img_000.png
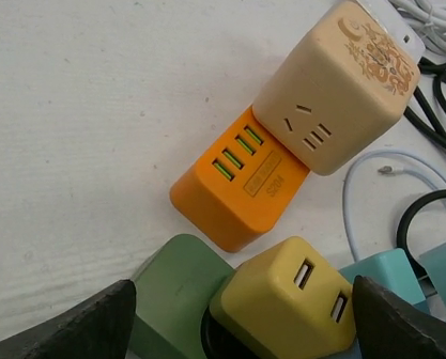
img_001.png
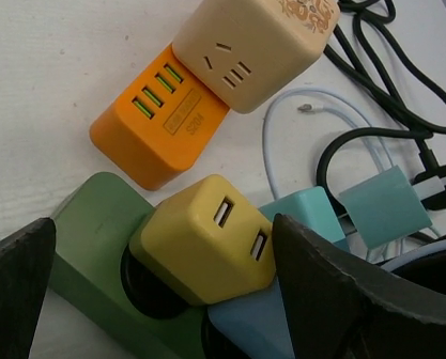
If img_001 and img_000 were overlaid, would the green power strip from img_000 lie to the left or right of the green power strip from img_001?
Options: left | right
right
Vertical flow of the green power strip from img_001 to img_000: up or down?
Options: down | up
down
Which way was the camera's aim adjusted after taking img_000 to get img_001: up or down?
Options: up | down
down
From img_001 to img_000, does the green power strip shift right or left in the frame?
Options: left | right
right
